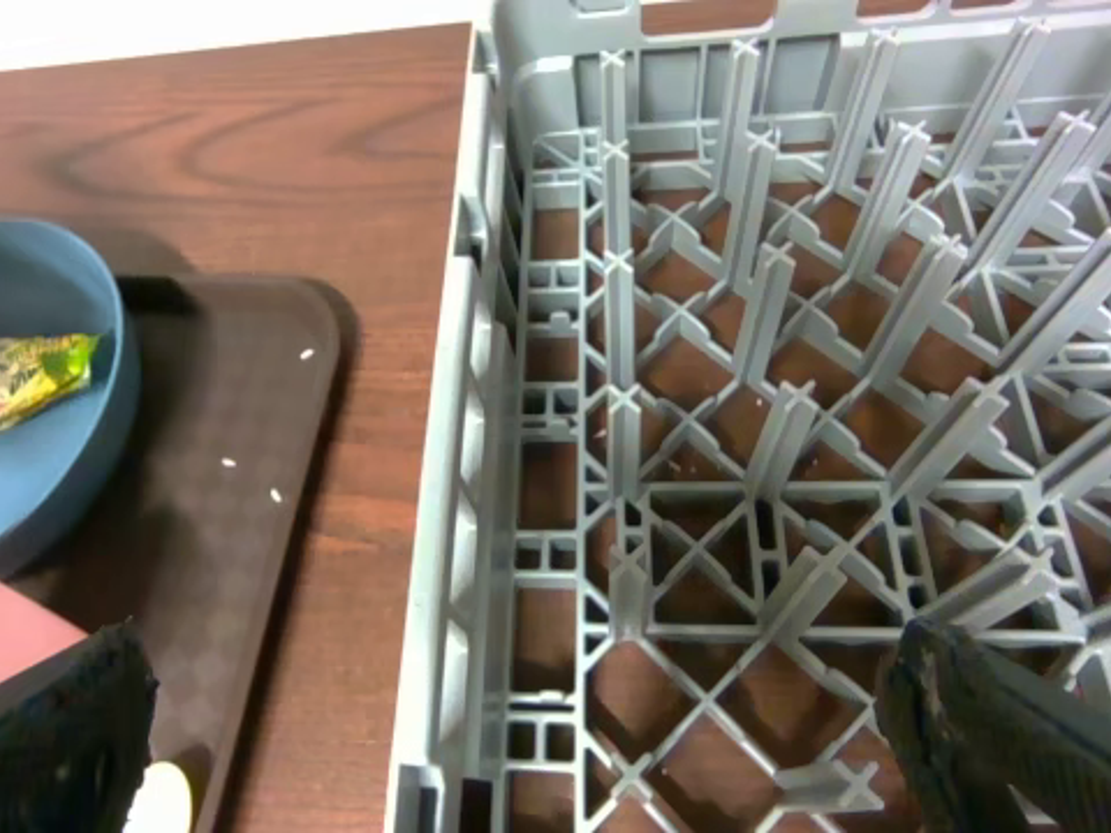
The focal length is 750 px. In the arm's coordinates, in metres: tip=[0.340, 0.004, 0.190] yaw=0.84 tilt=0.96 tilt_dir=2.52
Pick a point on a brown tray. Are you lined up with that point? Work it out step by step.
Brown tray: at (172, 556)
Where the gripper would land, going straight down: (590, 787)
Error right in the image ≈ -0.178 m
Error up in the image ≈ 0.091 m
Image right, in the arm's axes = (cos(yaw), sin(yaw)) = (cos(0.84), sin(0.84)) = (0.667, 0.745)
Image up, in the arm's axes = (-sin(yaw), cos(yaw)) = (-0.745, 0.667)
Move = error right × image right + error up × image up = -0.178 × (0.667, 0.745) + 0.091 × (-0.745, 0.667) = (-0.187, -0.072) m
Goal = tip + move = (0.340, 0.004) + (-0.187, -0.072) = (0.153, -0.068) m
Distance to move = √((-0.187)² + (-0.072)²) = 0.200 m
Lined up (within 0.02 m)? 0.200 ≥ 0.02, so no
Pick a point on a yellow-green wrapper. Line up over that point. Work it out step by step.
Yellow-green wrapper: at (1, 378)
Where the gripper would land, going straight down: (590, 787)
Error right in the image ≈ -0.273 m
Error up in the image ≈ 0.174 m
Image right, in the arm's axes = (cos(yaw), sin(yaw)) = (cos(0.84), sin(0.84)) = (0.667, 0.745)
Image up, in the arm's axes = (-sin(yaw), cos(yaw)) = (-0.745, 0.667)
Move = error right × image right + error up × image up = -0.273 × (0.667, 0.745) + 0.174 × (-0.745, 0.667) = (-0.312, -0.087) m
Goal = tip + move = (0.340, 0.004) + (-0.312, -0.087) = (0.028, -0.083) m
Distance to move = √((-0.312)² + (-0.087)²) = 0.324 m
Already lined up (within 0.02 m)? 0.324 ≥ 0.02, so no
